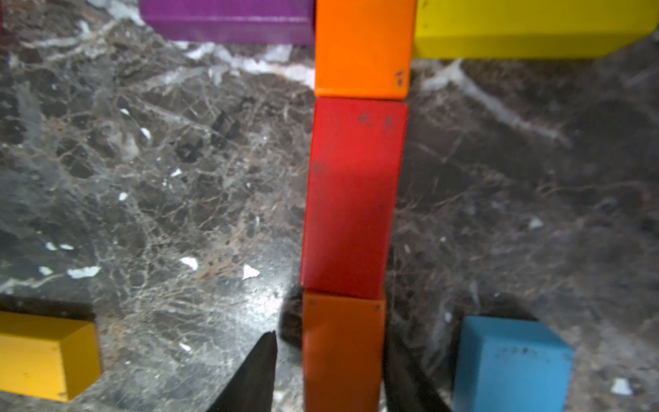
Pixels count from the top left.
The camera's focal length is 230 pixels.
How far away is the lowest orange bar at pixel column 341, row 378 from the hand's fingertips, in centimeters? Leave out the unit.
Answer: 1.4
